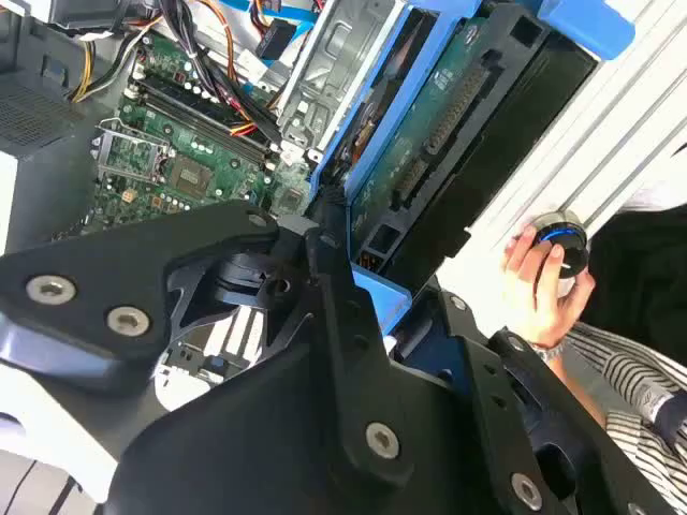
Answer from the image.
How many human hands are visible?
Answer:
One
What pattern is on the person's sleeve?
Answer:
Black and white stripes
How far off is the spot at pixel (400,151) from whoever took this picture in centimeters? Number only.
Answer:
12.5
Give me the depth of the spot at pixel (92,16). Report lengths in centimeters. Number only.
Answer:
29.9
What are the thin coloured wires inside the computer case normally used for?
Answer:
They carry power or signals between the computer's parts.
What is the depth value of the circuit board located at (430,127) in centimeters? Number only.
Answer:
11.0
